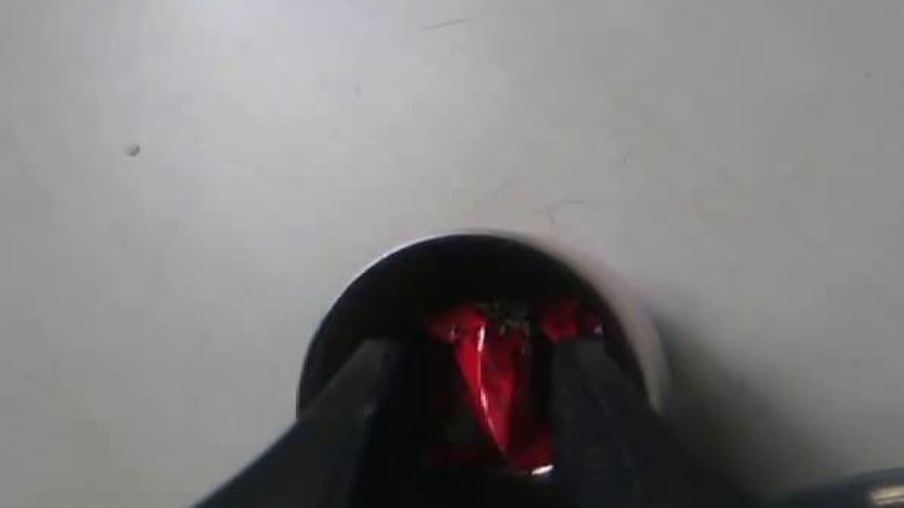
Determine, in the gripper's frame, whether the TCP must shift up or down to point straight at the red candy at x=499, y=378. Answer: down
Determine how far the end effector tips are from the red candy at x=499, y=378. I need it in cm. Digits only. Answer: 4.0
